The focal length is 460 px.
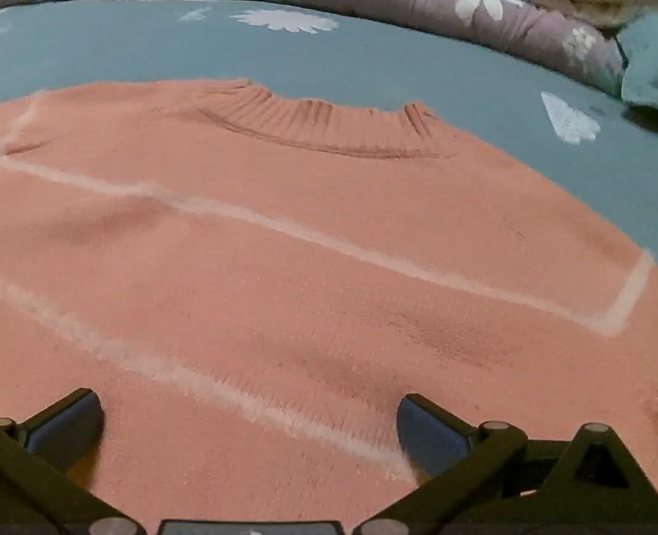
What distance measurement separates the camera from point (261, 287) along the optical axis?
0.179 meters

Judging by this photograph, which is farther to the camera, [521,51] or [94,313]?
[521,51]

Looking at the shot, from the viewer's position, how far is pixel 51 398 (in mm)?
128

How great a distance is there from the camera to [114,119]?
289mm

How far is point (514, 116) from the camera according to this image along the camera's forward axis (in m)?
0.397

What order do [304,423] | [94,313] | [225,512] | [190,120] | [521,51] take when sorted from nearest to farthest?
[225,512] < [304,423] < [94,313] < [190,120] < [521,51]

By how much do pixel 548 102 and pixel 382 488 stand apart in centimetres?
48.0

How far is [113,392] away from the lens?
0.135m

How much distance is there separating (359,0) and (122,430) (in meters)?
0.723

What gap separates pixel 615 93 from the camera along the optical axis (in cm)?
57.4

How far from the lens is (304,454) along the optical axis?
0.129 meters

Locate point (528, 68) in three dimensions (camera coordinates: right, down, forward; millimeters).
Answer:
(293, -280, 571)

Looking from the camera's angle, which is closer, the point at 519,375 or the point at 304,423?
the point at 304,423

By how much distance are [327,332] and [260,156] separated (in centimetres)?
13.4

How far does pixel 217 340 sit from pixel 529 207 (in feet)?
0.643

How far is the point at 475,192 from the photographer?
25.6cm

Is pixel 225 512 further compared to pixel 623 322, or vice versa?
pixel 623 322

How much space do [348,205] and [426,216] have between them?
0.132ft

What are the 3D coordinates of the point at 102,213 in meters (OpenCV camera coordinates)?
(-0.110, -0.028, 0.206)

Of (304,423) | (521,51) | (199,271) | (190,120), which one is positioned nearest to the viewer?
(304,423)

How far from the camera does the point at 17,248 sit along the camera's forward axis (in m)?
0.181

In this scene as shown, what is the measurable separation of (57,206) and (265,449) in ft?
0.555

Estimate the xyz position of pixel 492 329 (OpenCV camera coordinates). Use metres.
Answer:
(0.066, 0.024, 0.176)
